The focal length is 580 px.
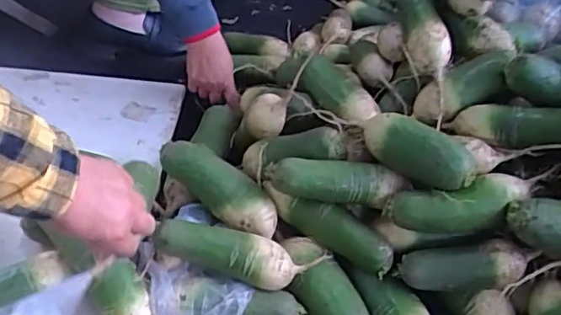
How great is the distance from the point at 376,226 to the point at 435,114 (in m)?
0.170

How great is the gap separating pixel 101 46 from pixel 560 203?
890mm

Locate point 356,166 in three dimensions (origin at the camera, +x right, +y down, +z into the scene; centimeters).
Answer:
(9.8, 1.1, 74.6)

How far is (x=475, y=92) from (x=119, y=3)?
2.217ft

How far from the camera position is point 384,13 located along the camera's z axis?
127.6 cm

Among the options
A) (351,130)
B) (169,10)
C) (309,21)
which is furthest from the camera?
(309,21)

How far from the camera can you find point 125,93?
1.046m

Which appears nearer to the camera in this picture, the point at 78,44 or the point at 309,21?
the point at 78,44

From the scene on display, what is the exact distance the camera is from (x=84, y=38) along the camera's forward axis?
117.5 centimetres

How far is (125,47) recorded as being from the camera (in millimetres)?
1161

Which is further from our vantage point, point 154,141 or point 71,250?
point 154,141

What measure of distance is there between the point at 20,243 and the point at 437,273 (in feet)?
1.830

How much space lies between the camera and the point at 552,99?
2.398ft

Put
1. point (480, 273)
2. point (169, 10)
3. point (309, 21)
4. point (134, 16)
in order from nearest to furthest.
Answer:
1. point (480, 273)
2. point (169, 10)
3. point (134, 16)
4. point (309, 21)

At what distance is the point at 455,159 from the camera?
676 millimetres

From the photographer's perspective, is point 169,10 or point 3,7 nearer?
point 169,10

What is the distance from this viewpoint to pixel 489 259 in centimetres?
69.4

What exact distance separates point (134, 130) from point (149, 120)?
0.105 feet

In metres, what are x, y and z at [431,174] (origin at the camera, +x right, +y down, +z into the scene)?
(0.181, 0.021, 0.695)

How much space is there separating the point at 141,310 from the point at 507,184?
45.6 centimetres

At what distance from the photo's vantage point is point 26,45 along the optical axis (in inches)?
48.18

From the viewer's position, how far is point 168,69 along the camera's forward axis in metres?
1.158

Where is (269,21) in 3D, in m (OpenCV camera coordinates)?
(-0.024, -0.305, 1.304)
